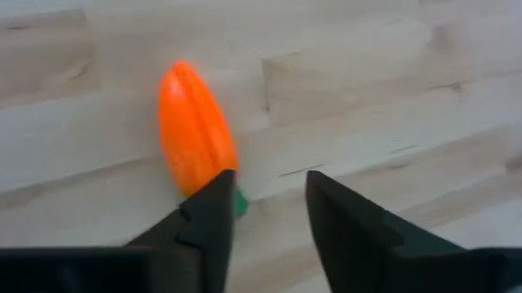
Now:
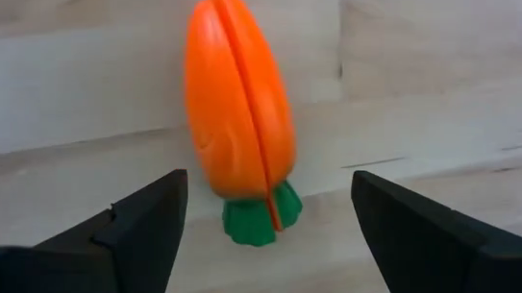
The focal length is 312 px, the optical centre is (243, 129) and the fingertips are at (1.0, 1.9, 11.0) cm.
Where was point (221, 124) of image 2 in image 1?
[187, 151]
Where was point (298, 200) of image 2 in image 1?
[247, 203]
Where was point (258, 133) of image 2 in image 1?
[211, 154]
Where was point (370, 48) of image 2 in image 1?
[286, 90]
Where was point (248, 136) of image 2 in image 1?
[206, 158]
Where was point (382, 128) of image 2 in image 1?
[303, 143]
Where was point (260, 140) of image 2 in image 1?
[213, 159]
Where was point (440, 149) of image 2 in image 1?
[349, 155]
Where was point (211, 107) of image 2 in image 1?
[179, 140]
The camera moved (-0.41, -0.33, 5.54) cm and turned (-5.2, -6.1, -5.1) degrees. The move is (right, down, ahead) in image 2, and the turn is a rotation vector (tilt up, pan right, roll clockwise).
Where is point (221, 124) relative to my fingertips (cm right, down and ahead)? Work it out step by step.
In image 1: (187, 151)
Lens distortion: small
Without the rotation = (187, 151) rotated by (5.2, 6.1, 5.1) degrees = (220, 119)
Parallax in y = 119 - 124 = -5 px, too small to triangulate
Depth by eye ≈ 10.1 cm
Right of the camera = (x - centre x) · depth / focal length = (221 - 243) · 10.1 / 312 = -0.7 cm
Down from the camera = (y - centre y) · depth / focal length = (124 - 129) · 10.1 / 312 = -0.2 cm
Offset = (right, down, depth) - fingertips = (-0.7, -0.2, 10.1) - (1.0, 1.9, 11.0) = (-1.7, -2.1, -0.9) cm
Between the fingers? no
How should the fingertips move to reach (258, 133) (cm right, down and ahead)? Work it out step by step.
In image 1: (211, 154)
Lens distortion: small, but there's too little parallax to triangulate reliably
Depth by eye ≈ 10.1 cm
Right of the camera = (x - centre x) · depth / focal length = (258 - 243) · 10.1 / 312 = 0.5 cm
Down from the camera = (y - centre y) · depth / focal length = (133 - 129) · 10.1 / 312 = 0.1 cm
Offset = (right, down, depth) - fingertips = (0.5, 0.1, 10.1) - (1.0, 1.9, 11.0) = (-0.5, -1.8, -0.9) cm
Between the fingers? no
